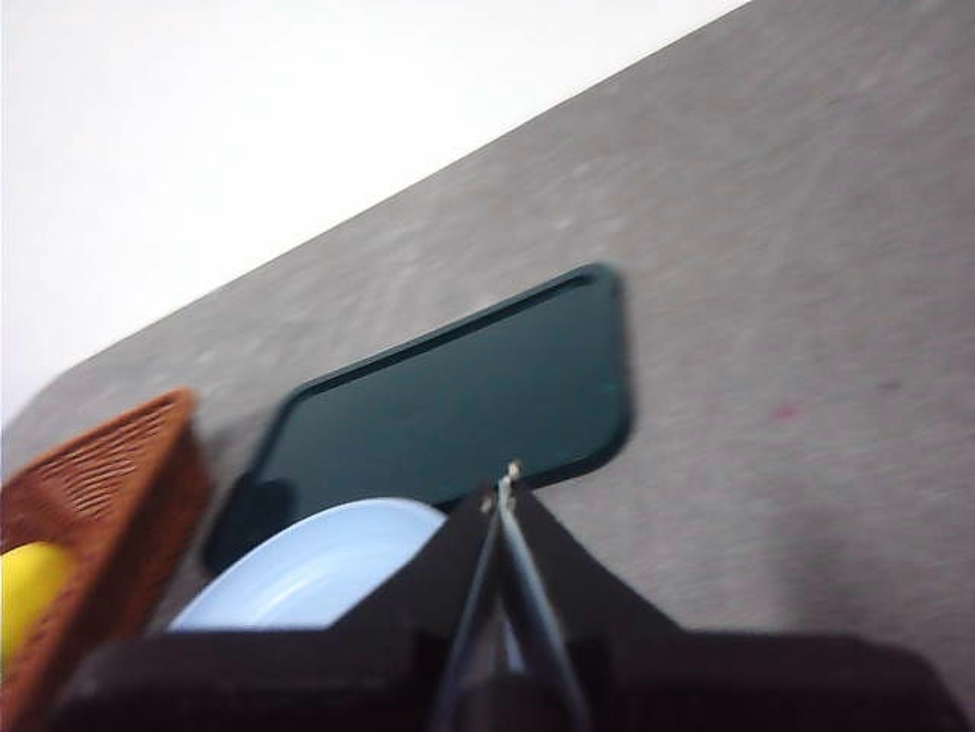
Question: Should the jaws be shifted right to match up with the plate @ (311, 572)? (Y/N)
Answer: N.

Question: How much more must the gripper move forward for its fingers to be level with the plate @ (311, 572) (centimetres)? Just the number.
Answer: 16.6

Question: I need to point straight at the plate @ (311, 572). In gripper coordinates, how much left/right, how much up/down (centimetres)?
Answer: left: 9.0, down: 13.9

